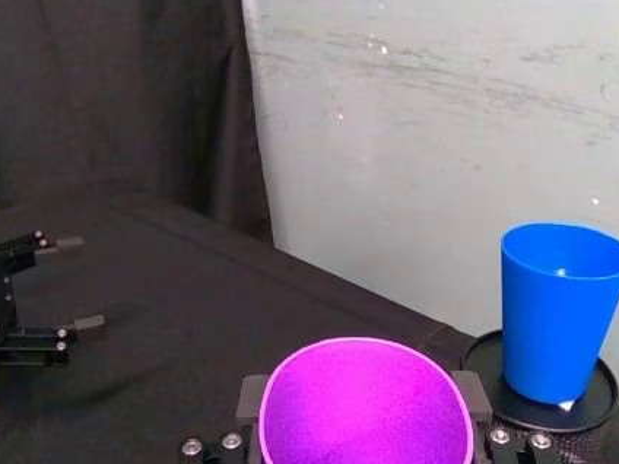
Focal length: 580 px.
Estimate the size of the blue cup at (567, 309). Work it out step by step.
True size: about 9.3 cm
Edge pixels: (567, 225), (567, 400)
Size in the image = 400 - 225 = 175 px
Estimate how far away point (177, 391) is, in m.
0.45
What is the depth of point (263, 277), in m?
0.61
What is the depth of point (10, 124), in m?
0.77
